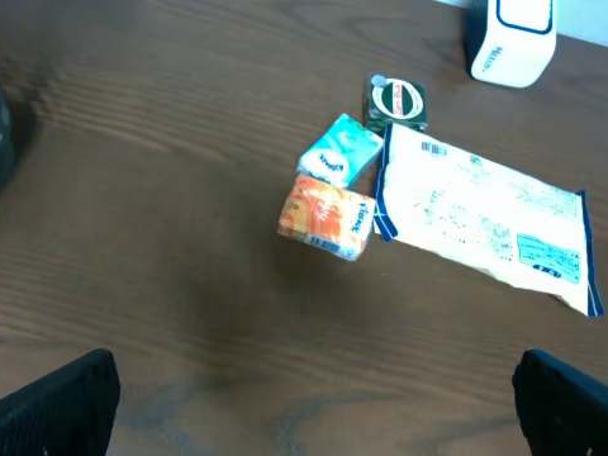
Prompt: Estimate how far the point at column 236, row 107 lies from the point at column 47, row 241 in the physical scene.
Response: 21.0 cm

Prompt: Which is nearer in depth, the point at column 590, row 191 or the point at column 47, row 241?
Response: The point at column 47, row 241

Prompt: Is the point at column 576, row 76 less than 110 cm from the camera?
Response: Yes

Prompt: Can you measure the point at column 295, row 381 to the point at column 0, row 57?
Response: 40.7 cm

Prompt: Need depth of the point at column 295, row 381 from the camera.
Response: 30.8 cm

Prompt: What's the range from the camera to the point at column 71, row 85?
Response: 39.6 cm

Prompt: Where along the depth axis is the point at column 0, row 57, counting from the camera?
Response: 39.7 cm

